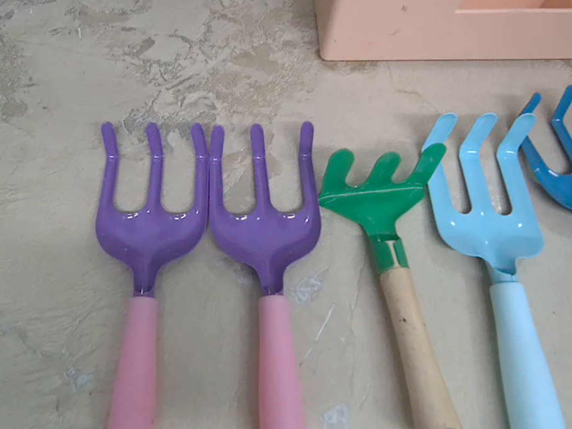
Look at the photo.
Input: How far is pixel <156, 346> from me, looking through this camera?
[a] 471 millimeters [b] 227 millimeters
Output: [b] 227 millimeters
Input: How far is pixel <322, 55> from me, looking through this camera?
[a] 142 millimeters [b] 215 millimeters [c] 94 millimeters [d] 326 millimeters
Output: [d] 326 millimeters
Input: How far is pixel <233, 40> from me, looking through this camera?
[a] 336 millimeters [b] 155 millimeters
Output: [a] 336 millimeters
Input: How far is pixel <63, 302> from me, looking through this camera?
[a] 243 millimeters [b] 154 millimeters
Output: [a] 243 millimeters
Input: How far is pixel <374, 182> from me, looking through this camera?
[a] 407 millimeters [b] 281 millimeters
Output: [b] 281 millimeters
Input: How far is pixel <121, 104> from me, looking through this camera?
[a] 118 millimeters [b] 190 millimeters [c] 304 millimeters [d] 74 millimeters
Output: [c] 304 millimeters
